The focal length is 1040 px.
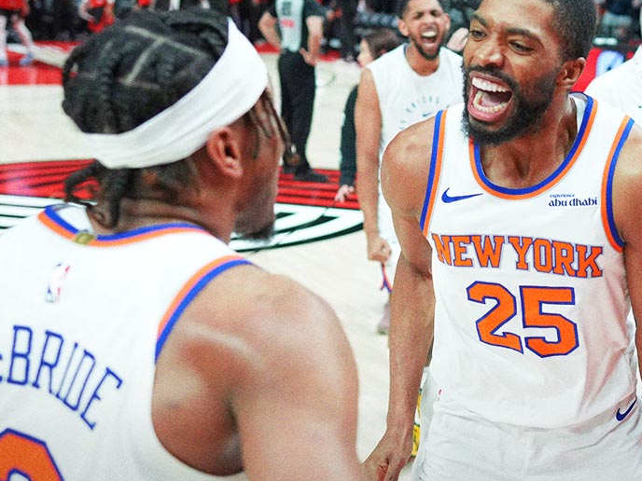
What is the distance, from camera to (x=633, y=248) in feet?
6.99

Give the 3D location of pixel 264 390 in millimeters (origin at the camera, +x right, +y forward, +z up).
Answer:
(-62, 1146, -164)

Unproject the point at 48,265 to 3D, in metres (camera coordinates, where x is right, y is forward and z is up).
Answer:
(-0.34, 1.31, -0.03)

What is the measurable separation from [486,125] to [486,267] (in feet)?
1.01

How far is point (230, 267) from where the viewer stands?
1.25m

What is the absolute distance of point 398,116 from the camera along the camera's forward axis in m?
4.57

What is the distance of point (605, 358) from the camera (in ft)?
7.34

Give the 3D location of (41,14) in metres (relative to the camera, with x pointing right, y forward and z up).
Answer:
(-5.45, 20.42, 4.42)

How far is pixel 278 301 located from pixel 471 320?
3.79 feet

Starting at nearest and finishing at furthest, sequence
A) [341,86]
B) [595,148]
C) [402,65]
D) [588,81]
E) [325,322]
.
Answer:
1. [325,322]
2. [595,148]
3. [402,65]
4. [588,81]
5. [341,86]

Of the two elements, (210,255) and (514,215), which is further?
(514,215)

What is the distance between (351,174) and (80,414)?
14.4ft

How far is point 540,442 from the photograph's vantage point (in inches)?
87.4

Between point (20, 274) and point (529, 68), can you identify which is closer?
point (20, 274)

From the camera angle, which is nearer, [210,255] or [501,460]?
[210,255]

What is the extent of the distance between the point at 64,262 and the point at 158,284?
15cm

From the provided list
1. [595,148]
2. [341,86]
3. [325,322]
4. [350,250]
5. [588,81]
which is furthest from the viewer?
[341,86]

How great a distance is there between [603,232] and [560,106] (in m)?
0.31

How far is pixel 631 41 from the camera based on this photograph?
1459 centimetres

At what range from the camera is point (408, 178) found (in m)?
2.34

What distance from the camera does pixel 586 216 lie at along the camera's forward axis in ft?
6.97

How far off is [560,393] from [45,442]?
4.18ft

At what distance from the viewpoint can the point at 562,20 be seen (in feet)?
7.24
